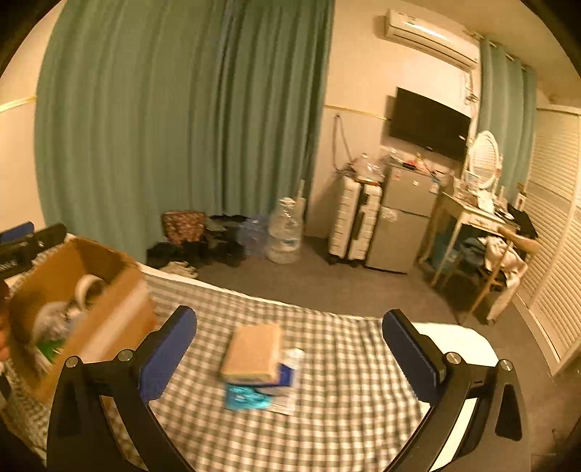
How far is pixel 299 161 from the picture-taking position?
5.867ft

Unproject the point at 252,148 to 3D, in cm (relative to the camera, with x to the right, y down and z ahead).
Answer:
(-32.9, -83.6, 180.8)

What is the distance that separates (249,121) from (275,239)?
1070 millimetres

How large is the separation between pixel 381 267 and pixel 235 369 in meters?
1.560

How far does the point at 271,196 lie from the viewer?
2.005 meters

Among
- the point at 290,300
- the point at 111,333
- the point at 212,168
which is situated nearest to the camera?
the point at 111,333

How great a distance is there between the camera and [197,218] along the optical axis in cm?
167.4

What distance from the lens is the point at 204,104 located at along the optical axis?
1.460 meters

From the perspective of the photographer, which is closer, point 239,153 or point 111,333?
point 111,333

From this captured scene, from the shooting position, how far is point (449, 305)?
4.295 feet

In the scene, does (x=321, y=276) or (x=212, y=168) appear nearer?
(x=321, y=276)

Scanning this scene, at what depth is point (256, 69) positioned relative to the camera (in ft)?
4.780

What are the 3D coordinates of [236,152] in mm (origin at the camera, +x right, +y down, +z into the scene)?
(-478, -820, 1849)

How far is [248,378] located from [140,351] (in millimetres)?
243

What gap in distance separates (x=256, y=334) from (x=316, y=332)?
0.113 metres

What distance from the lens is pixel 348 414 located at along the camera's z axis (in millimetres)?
248

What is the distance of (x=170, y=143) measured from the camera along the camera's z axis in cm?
125.9

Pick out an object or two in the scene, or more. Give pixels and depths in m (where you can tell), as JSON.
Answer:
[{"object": "tape roll", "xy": [87, 287]}, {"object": "box", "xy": [109, 291], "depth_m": 0.214}, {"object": "checked cloth", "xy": [326, 417], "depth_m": 0.247}]
